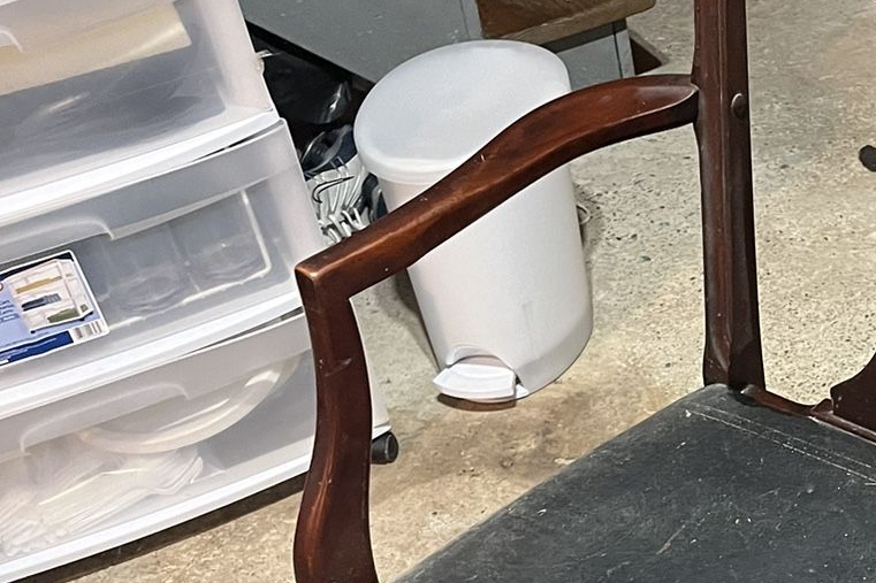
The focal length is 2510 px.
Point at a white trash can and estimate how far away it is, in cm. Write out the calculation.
Position in the image: (499, 255)
Edge pixels: (442, 47), (522, 396)
Size in pixels = sqrt((522 - 442)^2 + (396 - 47)^2) = 358 px
Physical size ≈ 26.8 cm
Distance from the camera = focal length * physical size / size in pixels = 2510 * 26.8 / 358 = 187.9 cm
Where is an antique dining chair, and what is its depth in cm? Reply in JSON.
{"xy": [846, 546], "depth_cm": 134.1}
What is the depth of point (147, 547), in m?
1.846
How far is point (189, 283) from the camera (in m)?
1.759
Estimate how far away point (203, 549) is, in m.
1.842
